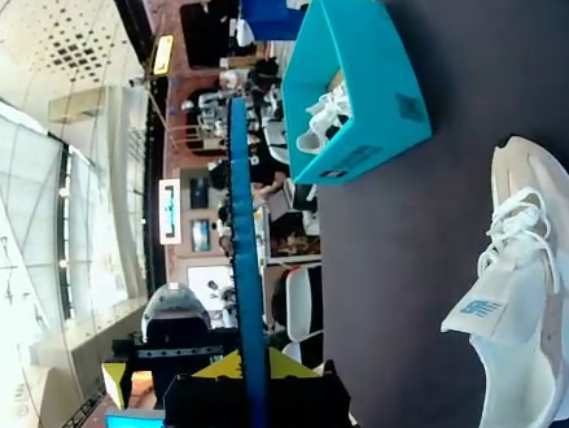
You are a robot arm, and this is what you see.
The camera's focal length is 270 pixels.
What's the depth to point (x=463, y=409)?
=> 25 cm
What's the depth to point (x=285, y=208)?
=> 236 cm
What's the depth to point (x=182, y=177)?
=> 663 cm
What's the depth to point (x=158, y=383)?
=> 21 cm
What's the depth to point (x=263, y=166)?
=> 193 cm
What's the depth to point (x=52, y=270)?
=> 390 cm
